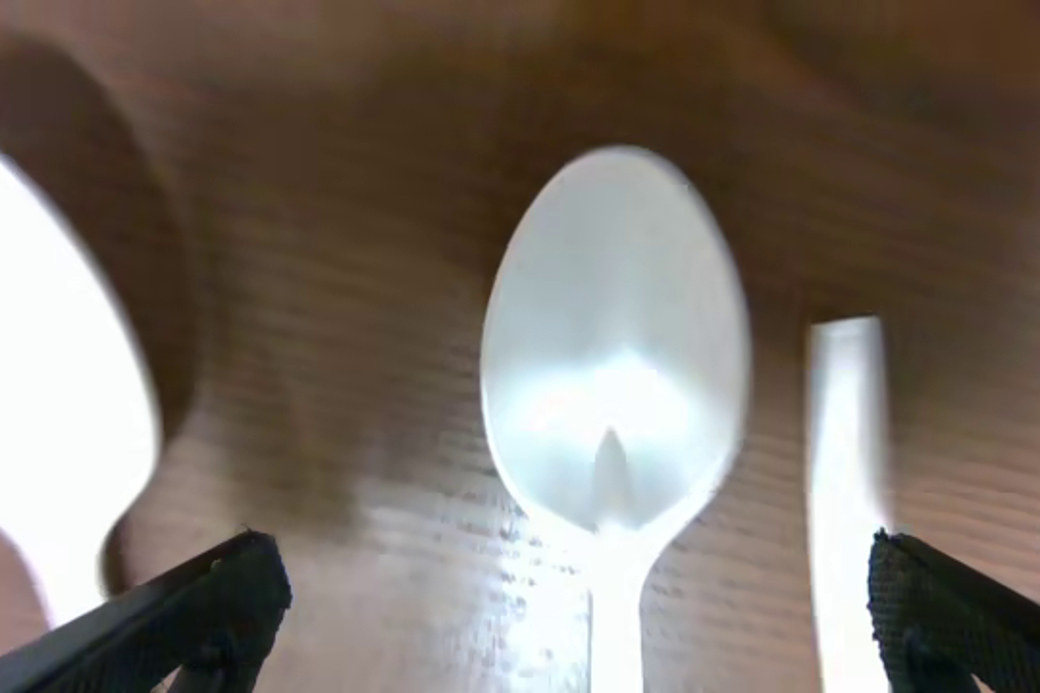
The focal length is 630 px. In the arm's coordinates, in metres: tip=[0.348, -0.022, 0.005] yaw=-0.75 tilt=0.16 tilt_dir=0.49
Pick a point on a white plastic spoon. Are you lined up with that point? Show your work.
White plastic spoon: pixel (617, 349)
Going straight down, the gripper lands at: (561, 549)
Offset right in the image: about 0.008 m
Offset up in the image: about 0.034 m
Image right, in the arm's axes = (cos(yaw), sin(yaw)) = (cos(-0.75), sin(-0.75)) = (0.732, -0.682)
Image up, in the arm's axes = (-sin(yaw), cos(yaw)) = (0.682, 0.732)
Move = offset right * image right + offset up * image up = 0.008 * (0.732, -0.682) + 0.034 * (0.682, 0.732) = (0.029, 0.019) m
Goal = tip + move = (0.348, -0.022) + (0.029, 0.019) = (0.377, -0.003) m
Distance to move = sqrt(0.029^2 + 0.019^2) = 0.035 m
Lined up (within 0.02 m)? 0.035 >= 0.02, so no
